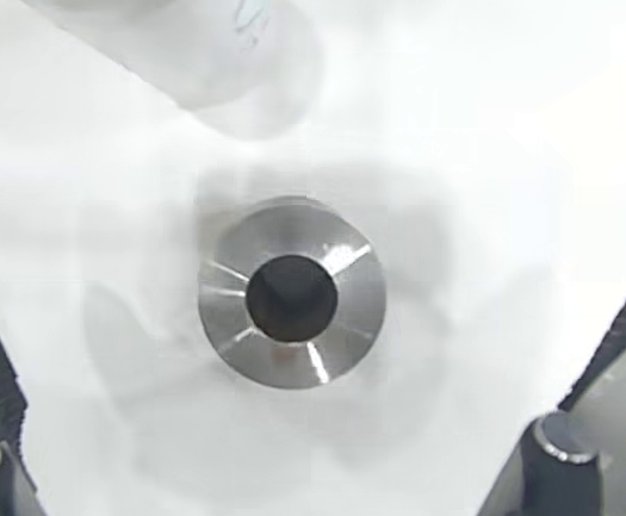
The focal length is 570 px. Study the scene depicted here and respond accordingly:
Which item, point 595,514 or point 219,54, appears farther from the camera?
point 219,54

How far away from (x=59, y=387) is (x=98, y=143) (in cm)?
7.4

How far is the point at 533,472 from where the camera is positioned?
0.083 m

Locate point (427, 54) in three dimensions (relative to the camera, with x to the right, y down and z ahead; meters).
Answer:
(0.030, -0.055, 0.153)

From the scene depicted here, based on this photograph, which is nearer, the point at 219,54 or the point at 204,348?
the point at 219,54

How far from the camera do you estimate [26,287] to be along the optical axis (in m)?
0.162

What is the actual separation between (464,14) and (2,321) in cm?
15.6

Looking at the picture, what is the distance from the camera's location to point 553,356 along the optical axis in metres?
0.165

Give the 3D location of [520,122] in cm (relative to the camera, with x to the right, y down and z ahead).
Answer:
(5.5, -3.7, 15.5)

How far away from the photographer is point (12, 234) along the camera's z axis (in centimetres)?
16.0

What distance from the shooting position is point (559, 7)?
151 millimetres

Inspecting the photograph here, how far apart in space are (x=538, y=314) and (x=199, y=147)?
0.106 metres

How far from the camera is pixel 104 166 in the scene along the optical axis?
0.157 m

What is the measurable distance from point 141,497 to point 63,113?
0.383 feet

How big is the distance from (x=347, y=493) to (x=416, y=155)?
10.2 centimetres

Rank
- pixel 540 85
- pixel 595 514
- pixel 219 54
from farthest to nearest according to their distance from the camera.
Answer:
pixel 540 85 → pixel 219 54 → pixel 595 514

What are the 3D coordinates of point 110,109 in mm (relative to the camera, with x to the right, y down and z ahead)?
(-57, -42, 155)

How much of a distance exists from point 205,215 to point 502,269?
0.085m

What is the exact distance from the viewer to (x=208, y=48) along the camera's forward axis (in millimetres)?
102

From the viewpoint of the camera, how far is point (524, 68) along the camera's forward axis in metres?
0.153

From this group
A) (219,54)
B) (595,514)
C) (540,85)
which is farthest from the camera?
(540,85)

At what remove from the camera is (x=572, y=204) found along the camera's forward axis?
158 mm
